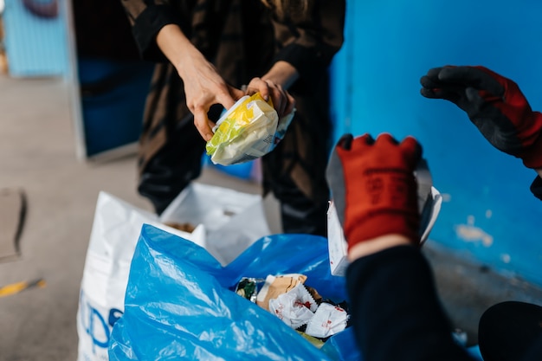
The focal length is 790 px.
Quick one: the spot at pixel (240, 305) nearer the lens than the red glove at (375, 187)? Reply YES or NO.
NO

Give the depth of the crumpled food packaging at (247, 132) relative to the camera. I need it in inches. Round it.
50 inches

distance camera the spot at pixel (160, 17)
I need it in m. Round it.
1.49 meters

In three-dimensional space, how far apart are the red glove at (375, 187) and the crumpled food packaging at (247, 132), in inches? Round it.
13 inches

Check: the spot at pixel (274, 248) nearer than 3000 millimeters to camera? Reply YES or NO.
YES

